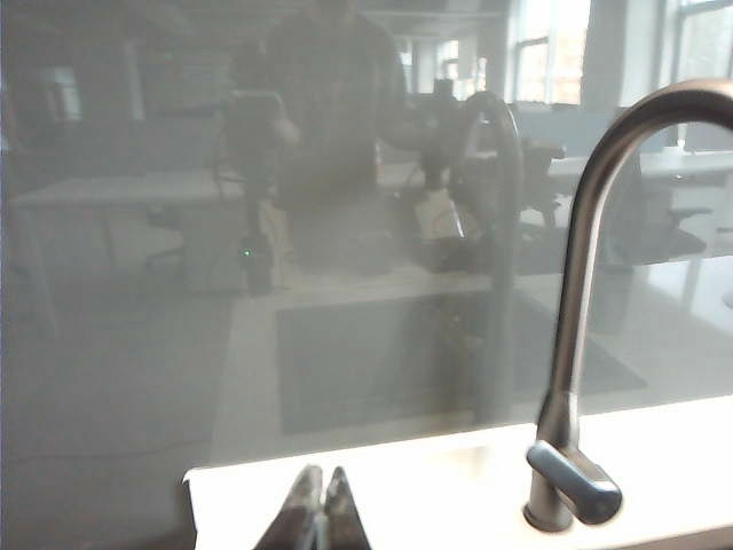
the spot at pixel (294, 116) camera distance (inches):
16.3
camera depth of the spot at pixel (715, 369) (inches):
23.7
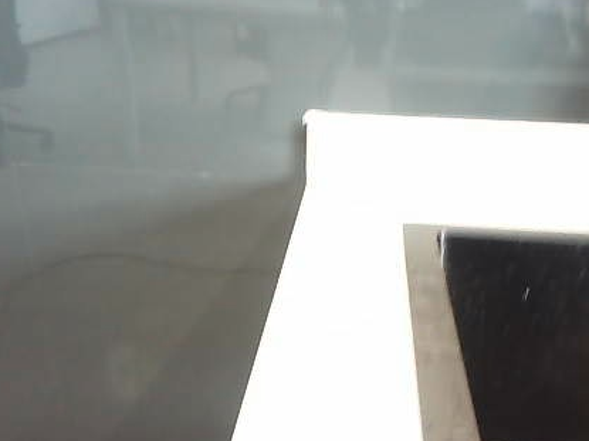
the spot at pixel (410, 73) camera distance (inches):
23.2
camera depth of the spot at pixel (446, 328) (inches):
13.6
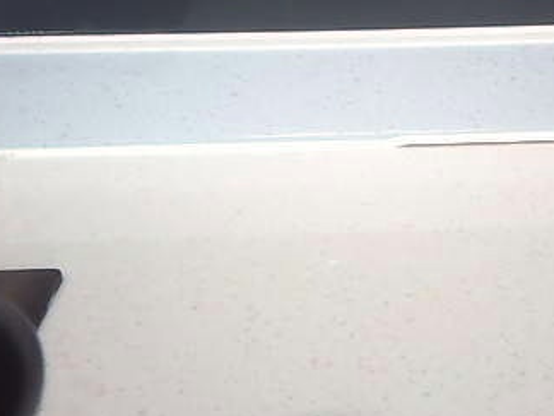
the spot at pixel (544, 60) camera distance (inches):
14.1
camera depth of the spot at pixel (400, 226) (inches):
12.6
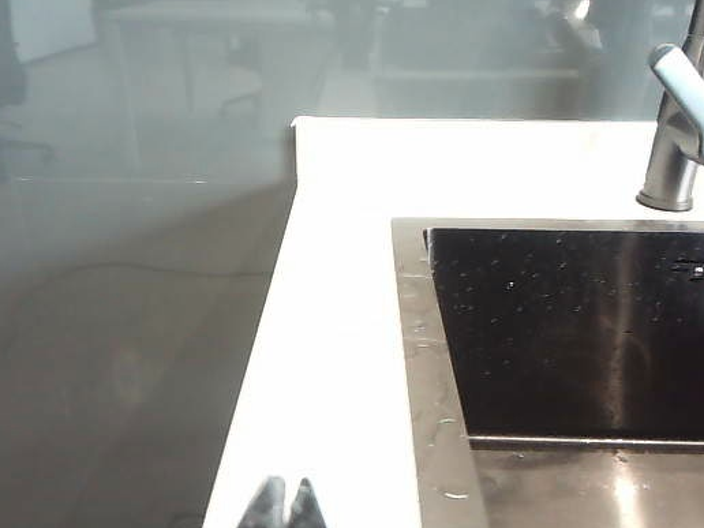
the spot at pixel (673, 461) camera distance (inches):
21.5
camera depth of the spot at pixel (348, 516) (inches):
9.0
